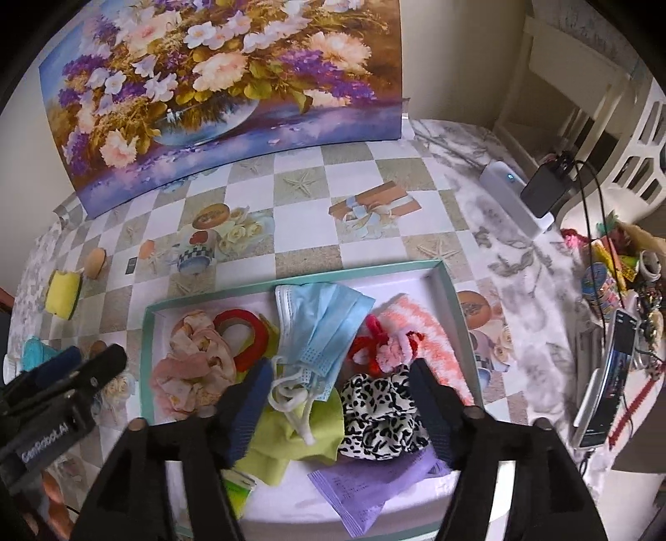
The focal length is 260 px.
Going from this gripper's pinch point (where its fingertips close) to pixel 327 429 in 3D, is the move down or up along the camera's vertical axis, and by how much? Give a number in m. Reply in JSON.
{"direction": "down", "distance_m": 0.051}

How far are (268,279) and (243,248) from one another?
0.049 meters

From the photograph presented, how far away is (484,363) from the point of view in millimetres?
204

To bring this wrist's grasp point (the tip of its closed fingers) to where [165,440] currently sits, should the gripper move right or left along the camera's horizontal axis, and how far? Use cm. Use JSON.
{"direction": "left", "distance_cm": 5.6}

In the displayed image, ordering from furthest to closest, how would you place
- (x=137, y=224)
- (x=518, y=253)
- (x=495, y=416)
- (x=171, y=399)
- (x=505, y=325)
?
(x=137, y=224) → (x=518, y=253) → (x=505, y=325) → (x=495, y=416) → (x=171, y=399)

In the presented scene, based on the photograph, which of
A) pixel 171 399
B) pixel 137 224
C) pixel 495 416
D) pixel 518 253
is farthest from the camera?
pixel 137 224

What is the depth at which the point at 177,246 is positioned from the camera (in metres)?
0.266

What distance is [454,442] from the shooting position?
6.3cm

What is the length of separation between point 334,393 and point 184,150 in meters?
0.377

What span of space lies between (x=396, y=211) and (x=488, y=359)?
0.184 m

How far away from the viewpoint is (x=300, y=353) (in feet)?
0.546

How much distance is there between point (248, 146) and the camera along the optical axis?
0.998 ft

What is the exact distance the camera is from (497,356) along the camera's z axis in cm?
20.5

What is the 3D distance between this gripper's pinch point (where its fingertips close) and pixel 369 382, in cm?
4.9

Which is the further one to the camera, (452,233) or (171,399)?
(452,233)

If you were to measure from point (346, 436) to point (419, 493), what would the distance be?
102mm

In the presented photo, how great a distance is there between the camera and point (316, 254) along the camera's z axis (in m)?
0.253

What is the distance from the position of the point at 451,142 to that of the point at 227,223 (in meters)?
0.355

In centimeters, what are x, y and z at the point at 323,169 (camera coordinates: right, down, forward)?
(-1.8, -15.7, 29.8)

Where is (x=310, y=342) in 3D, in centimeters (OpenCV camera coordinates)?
(-1.8, 3.3, 16.6)

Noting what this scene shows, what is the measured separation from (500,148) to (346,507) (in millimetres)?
532

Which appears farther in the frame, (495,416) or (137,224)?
(137,224)

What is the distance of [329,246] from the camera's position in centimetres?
25.6

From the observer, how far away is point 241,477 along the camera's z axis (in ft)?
0.546

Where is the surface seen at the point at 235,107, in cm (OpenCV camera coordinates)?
(-13.6, -24.9, 25.5)

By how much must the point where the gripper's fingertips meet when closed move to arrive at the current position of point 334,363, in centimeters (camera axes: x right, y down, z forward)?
(-0.3, 1.0, 3.6)

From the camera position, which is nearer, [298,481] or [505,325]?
[298,481]
